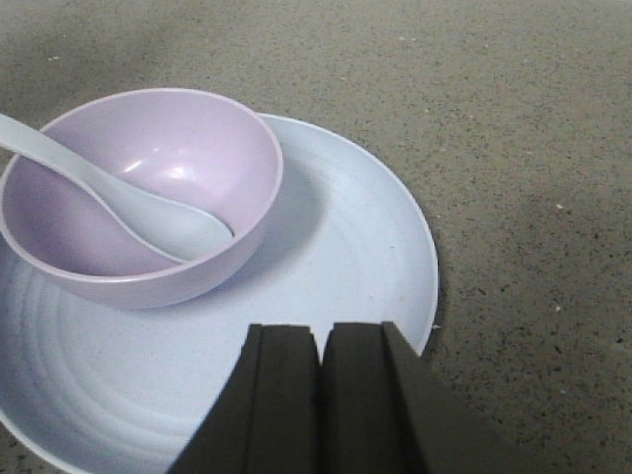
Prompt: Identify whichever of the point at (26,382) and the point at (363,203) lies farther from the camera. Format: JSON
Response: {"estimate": "point at (363,203)"}

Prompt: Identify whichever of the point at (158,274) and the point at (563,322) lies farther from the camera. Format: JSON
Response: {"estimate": "point at (563,322)"}

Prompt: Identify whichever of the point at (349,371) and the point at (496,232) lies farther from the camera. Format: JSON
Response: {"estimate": "point at (496,232)"}

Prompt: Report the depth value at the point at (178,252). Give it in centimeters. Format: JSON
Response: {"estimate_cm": 31}

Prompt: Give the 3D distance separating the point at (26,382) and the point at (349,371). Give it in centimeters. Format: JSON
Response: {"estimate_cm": 21}

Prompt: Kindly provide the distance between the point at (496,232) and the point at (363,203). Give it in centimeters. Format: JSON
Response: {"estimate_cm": 8}

